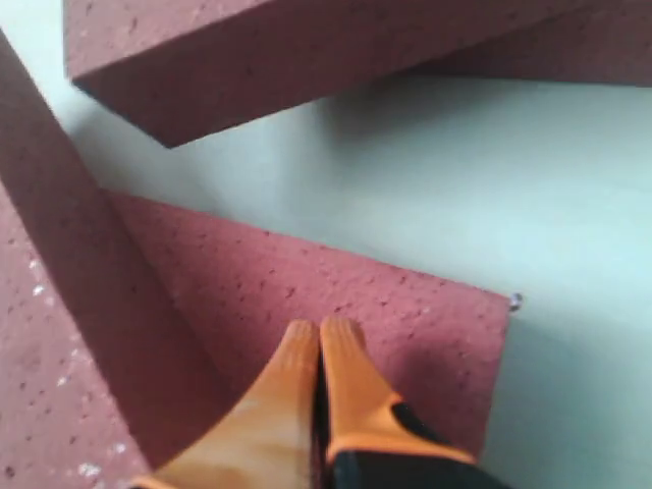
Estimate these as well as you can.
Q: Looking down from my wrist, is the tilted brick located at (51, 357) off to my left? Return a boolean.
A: true
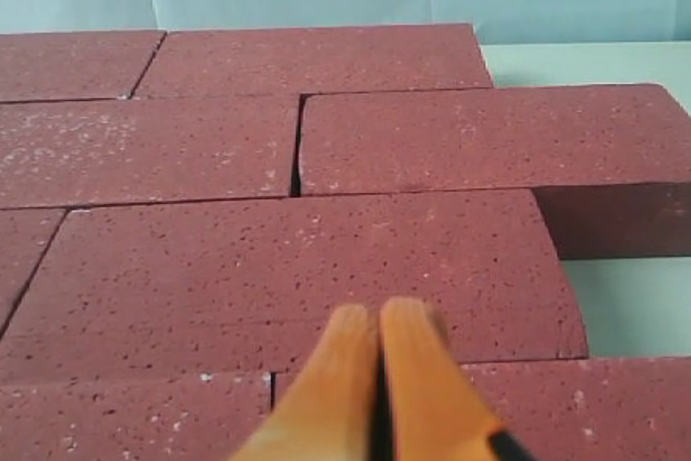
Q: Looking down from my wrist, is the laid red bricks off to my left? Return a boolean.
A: true
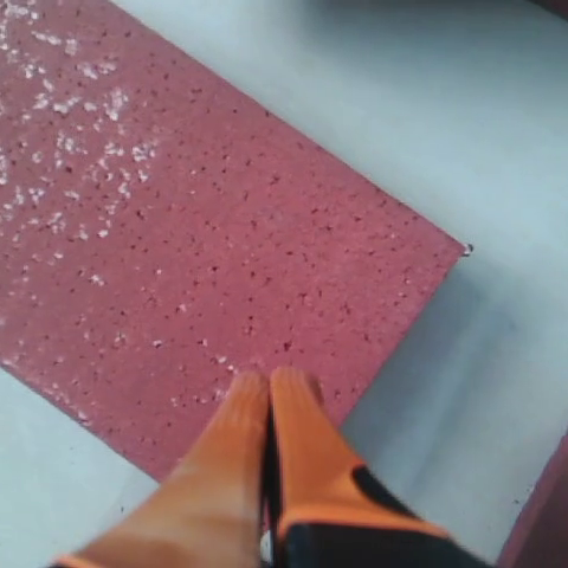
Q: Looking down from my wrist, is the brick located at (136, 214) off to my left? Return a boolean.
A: true
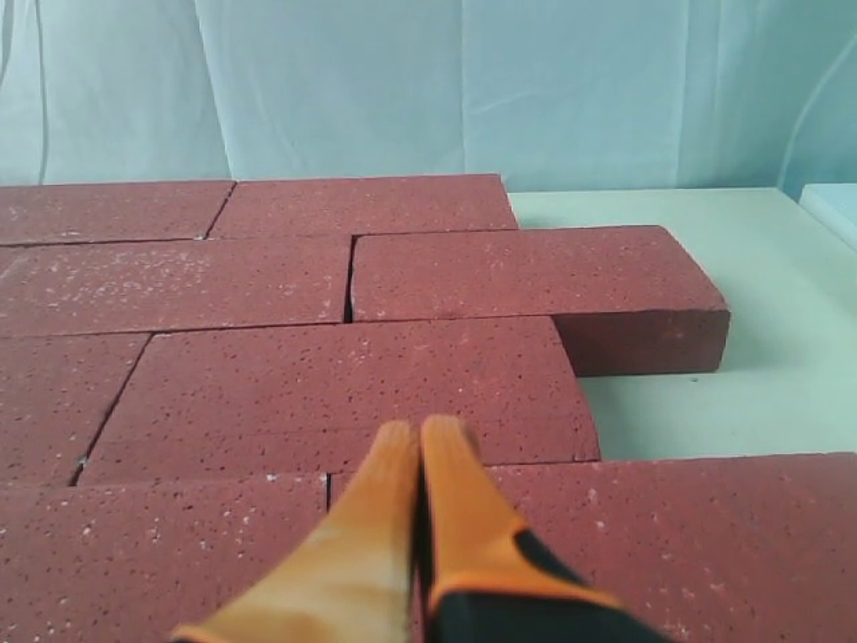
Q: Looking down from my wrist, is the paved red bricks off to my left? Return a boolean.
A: true
